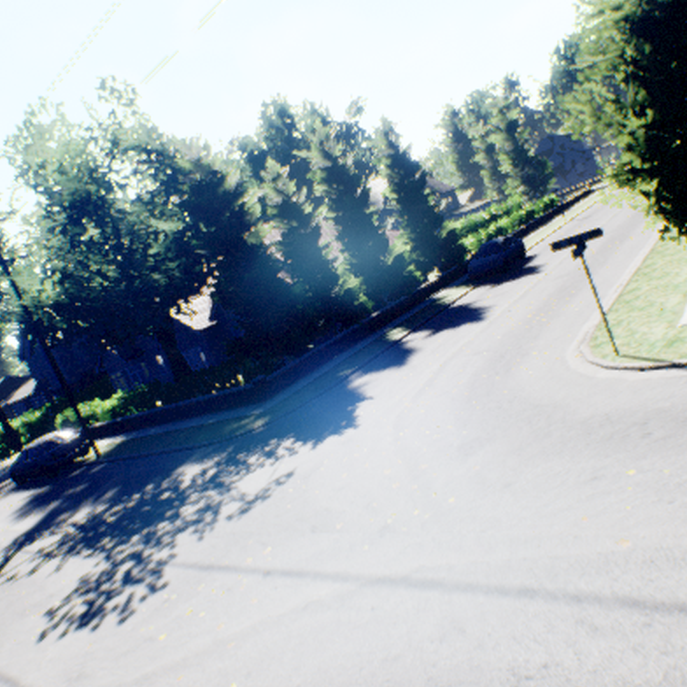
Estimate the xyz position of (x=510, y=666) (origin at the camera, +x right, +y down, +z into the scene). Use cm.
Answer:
(148, 283, 496)

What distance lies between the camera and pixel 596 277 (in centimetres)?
1856

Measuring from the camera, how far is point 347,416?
1486 centimetres

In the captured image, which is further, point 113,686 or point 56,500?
point 56,500

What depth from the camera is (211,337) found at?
124ft

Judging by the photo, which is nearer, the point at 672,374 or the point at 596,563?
the point at 596,563

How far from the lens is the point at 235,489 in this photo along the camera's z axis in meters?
12.9

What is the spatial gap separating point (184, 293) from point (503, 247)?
1626 cm

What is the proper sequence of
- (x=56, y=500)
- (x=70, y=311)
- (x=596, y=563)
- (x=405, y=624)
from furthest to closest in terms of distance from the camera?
(x=70, y=311) → (x=56, y=500) → (x=405, y=624) → (x=596, y=563)

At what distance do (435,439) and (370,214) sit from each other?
20.0m

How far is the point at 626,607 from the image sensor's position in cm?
504

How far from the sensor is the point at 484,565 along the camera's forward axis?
6.46m

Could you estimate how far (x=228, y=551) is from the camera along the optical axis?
32.4ft

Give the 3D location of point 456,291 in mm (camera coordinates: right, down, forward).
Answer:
(5832, -2676, 28435)

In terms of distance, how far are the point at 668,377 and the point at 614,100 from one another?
4529 mm

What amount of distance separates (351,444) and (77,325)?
1914 cm

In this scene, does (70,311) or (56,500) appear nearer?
(56,500)

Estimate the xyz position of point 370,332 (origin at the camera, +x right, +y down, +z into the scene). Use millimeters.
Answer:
(1336, -572, 26605)

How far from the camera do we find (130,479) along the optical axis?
18526mm

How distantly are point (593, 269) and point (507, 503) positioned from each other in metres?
15.3

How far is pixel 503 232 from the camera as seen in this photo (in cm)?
4172

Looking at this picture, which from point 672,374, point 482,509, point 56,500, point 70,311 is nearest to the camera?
point 482,509

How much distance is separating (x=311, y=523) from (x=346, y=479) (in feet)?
4.59
